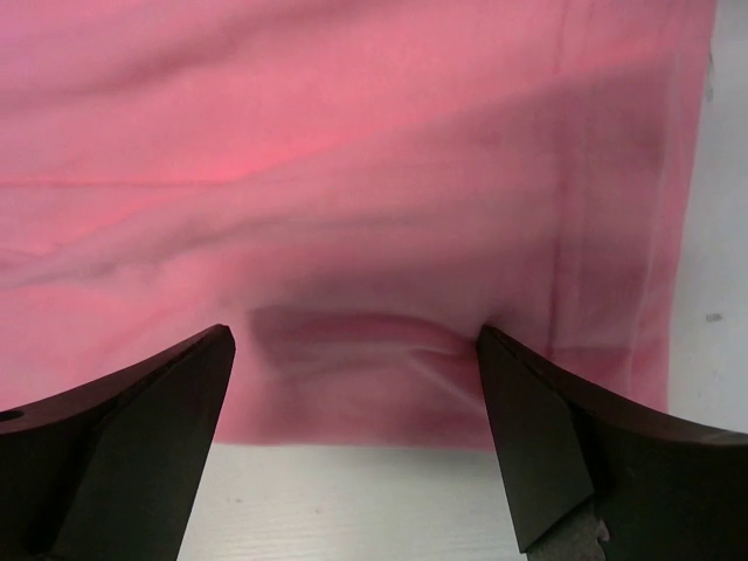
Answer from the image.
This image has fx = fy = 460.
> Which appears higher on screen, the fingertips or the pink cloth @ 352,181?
the pink cloth @ 352,181
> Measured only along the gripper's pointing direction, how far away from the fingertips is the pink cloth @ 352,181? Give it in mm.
31 millimetres
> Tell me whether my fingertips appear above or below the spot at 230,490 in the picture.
above
